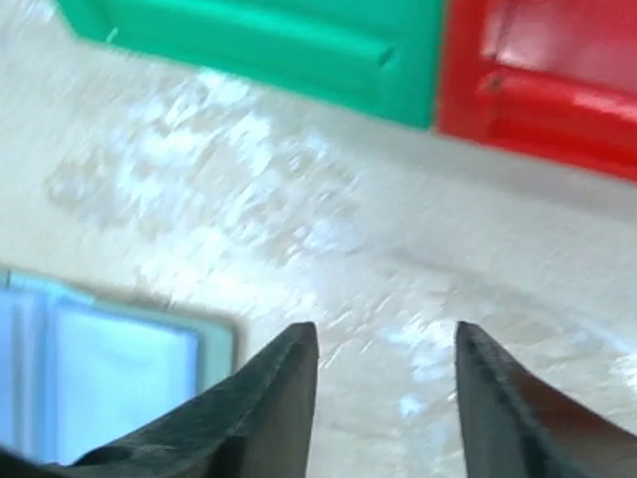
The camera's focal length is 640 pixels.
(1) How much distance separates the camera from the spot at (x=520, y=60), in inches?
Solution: 7.8 in.
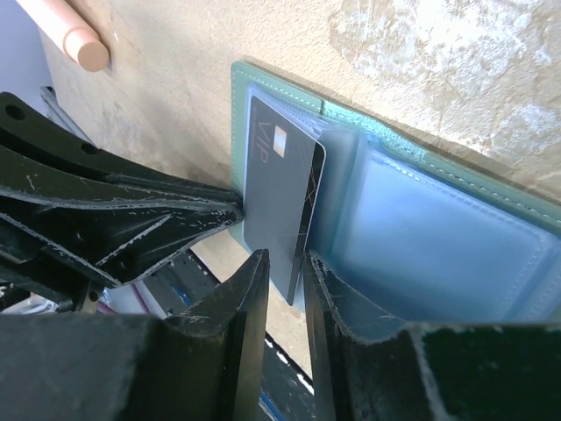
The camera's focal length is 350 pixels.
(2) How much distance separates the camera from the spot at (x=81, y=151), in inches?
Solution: 6.5 in.
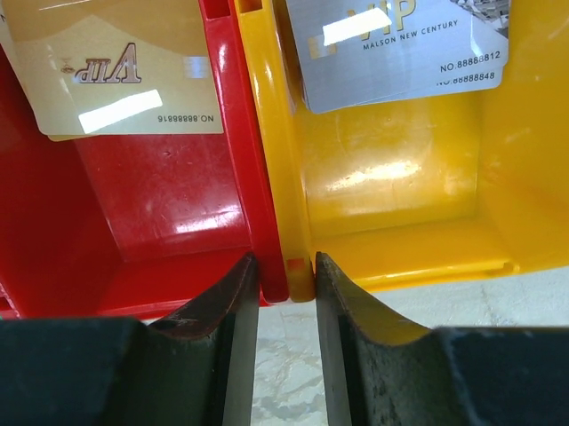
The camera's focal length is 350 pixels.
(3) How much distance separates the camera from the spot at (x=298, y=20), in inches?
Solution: 5.3 in.
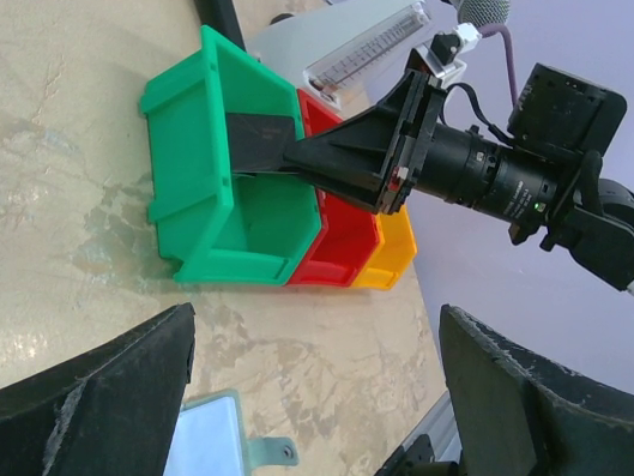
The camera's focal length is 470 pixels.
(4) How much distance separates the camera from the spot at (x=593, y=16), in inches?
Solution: 27.2 in.
